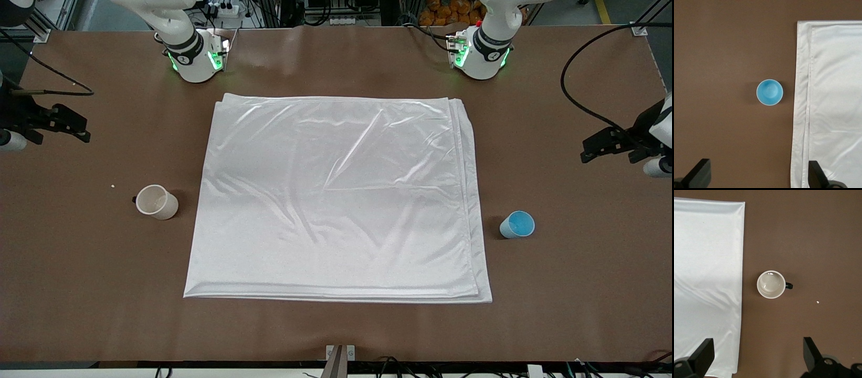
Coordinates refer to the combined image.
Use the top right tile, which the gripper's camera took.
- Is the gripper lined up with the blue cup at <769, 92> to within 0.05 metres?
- No
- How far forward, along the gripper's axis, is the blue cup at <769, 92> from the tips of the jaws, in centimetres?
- 40.8 centimetres
